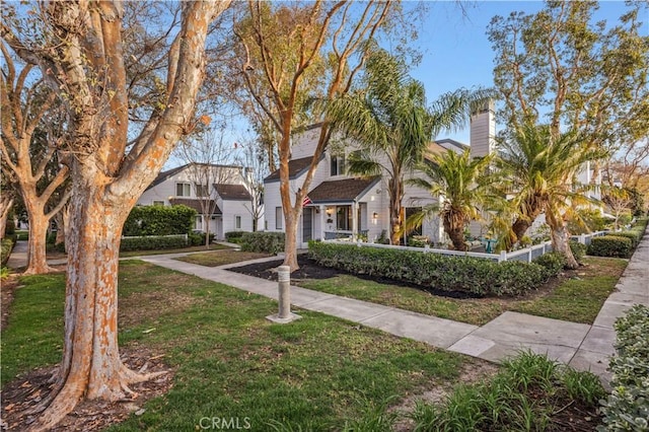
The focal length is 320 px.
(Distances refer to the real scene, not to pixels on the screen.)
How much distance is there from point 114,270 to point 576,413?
16.1 feet

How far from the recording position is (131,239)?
2027 cm

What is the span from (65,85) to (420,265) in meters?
8.32

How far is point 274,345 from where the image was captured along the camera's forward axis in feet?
16.0

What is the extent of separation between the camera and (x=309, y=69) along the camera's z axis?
1226 centimetres

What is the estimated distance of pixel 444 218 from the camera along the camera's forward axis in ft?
30.8

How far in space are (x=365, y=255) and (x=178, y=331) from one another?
6445 mm

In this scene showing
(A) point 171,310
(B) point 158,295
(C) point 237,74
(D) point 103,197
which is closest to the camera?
(D) point 103,197

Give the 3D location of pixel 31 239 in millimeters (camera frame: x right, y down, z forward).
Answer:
(-11244, 916, 12281)

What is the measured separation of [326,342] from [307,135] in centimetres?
1765

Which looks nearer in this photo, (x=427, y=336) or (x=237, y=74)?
(x=427, y=336)

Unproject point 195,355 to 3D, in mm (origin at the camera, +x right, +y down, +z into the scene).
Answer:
(-1856, 2001, 4586)

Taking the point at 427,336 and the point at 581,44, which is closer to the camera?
the point at 427,336

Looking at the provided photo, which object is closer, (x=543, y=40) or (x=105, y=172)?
(x=105, y=172)

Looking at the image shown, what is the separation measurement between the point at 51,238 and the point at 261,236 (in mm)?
20081

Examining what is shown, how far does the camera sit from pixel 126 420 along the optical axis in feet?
10.3

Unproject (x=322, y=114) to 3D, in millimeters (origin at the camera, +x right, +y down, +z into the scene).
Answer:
(-53, -3521, 11039)

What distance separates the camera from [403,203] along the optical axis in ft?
51.1

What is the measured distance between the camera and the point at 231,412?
3.20m

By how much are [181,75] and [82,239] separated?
219cm

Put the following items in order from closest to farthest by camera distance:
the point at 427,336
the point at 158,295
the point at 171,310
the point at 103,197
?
the point at 103,197 < the point at 427,336 < the point at 171,310 < the point at 158,295

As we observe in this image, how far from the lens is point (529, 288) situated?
27.2ft

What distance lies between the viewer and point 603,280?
9383 millimetres
